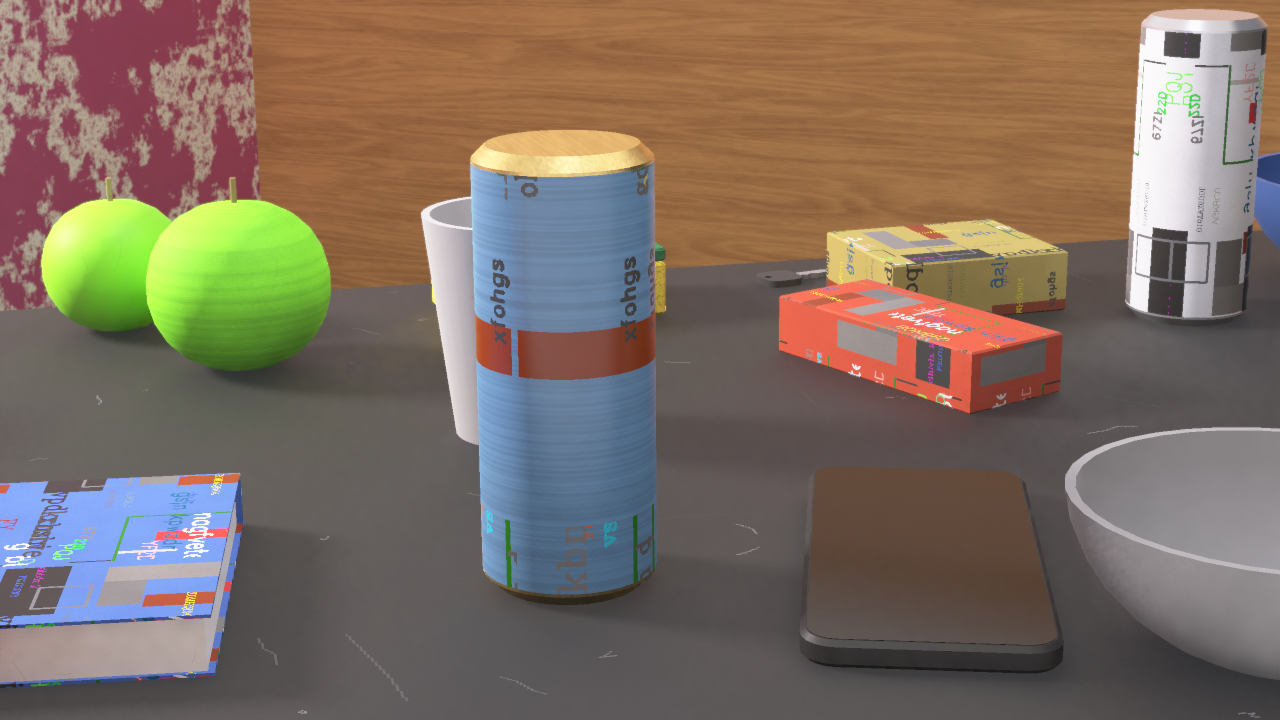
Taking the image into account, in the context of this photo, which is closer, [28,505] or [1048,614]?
[1048,614]

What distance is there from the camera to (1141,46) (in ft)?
2.93

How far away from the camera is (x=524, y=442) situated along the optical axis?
59.0cm

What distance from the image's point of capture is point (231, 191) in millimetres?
835

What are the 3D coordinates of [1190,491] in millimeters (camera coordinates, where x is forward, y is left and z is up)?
(618, -166, -40)

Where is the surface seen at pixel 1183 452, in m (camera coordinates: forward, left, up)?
(0.619, -0.164, -0.028)

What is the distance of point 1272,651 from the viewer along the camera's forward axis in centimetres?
52.5

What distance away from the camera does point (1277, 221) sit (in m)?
0.96

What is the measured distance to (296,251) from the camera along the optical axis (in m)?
0.82

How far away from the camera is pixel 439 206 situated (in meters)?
0.76

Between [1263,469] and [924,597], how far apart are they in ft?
0.39

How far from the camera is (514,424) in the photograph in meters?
0.59

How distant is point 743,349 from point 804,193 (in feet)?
11.37

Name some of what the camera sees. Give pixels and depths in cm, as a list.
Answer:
- can (566, 363): 58.1 cm
- box (921, 345): 79.7 cm

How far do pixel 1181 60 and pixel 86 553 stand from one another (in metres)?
0.51

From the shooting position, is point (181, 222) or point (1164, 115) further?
point (1164, 115)

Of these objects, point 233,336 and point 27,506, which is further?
point 233,336

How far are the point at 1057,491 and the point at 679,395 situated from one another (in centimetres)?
17.2
